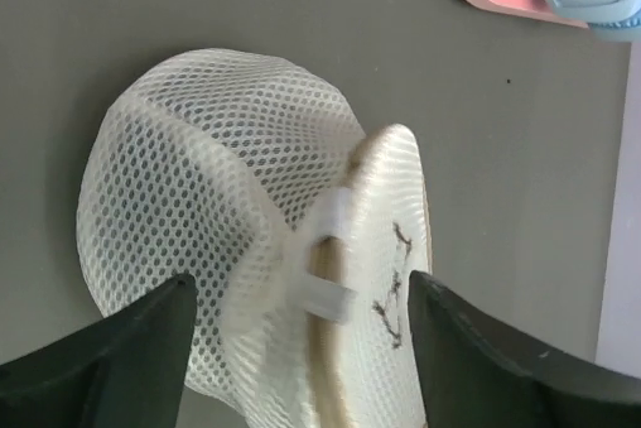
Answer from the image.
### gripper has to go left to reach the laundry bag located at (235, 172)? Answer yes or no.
Yes.

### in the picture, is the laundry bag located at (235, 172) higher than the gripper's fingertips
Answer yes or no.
Yes.

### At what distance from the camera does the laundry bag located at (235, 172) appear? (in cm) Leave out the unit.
18.5

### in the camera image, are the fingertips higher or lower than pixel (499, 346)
Higher.

